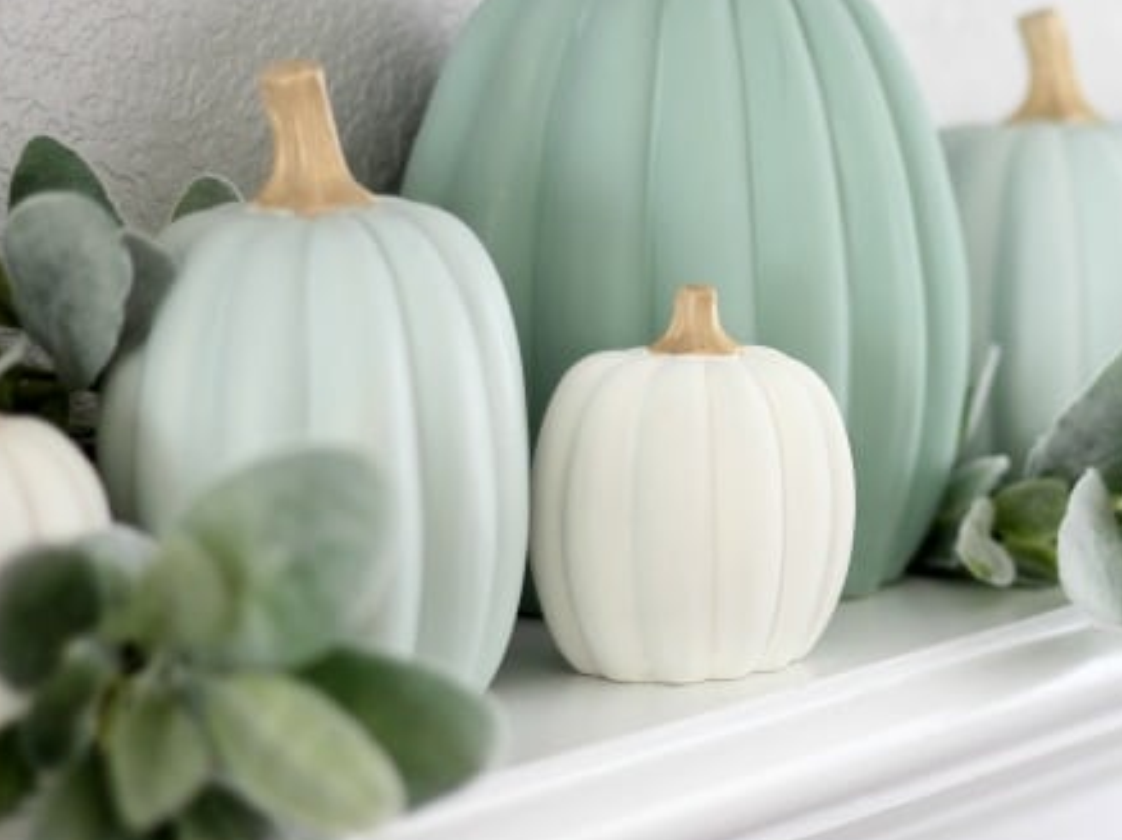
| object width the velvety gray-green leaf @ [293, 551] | 4.6 cm |
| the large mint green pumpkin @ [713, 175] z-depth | 93.4 cm |
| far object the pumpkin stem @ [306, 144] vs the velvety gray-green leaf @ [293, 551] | the pumpkin stem |
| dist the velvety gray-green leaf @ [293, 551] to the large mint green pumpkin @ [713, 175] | 22.6 cm |
